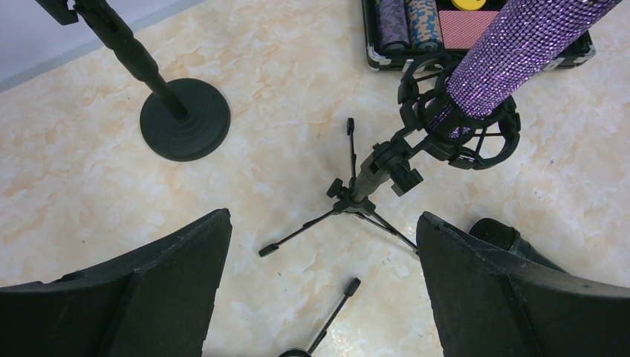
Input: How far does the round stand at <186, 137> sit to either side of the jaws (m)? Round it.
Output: Left 0.16 m
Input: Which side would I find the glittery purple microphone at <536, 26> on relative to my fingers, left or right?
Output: Right
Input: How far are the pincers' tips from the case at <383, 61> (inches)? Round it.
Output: 13 in
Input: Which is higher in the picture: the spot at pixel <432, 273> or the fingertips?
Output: The fingertips
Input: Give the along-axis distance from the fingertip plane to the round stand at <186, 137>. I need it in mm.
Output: 206 mm
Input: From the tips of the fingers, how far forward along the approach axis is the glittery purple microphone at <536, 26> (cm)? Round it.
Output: 8 cm
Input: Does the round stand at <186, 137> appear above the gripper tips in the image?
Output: Yes
